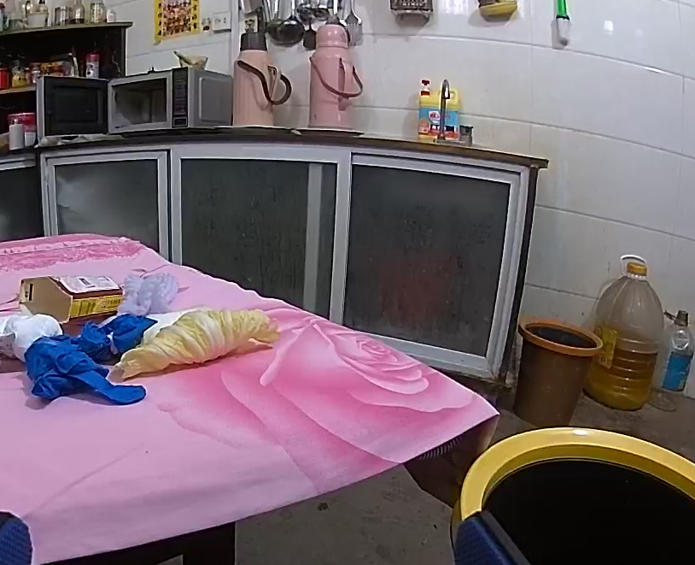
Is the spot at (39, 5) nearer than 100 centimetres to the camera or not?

nope

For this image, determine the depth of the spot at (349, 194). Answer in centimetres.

Maybe 148.1 centimetres.

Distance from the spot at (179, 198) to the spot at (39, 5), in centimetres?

I'd say 161.5 centimetres.

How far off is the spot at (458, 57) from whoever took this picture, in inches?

71.4 inches or so.

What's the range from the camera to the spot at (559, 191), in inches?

Close to 71.2 inches.

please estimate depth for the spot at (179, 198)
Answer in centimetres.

The spot at (179, 198) sits about 165.6 centimetres away.

